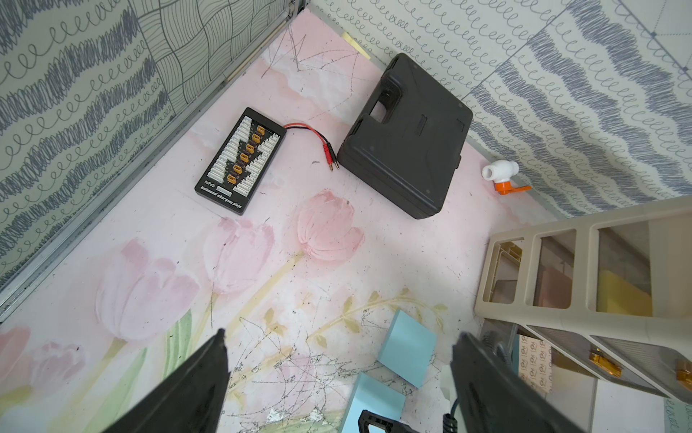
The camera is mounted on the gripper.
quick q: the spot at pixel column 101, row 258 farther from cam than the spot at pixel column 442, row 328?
no
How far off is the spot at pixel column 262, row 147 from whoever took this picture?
14.2 in
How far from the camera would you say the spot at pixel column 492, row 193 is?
20.8 in
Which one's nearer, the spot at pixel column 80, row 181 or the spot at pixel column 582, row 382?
the spot at pixel column 80, row 181
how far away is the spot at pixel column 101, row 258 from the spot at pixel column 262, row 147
9.1 in
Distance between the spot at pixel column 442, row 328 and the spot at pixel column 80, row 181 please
21.6 in
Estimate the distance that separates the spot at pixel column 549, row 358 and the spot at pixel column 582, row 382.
1.9 in
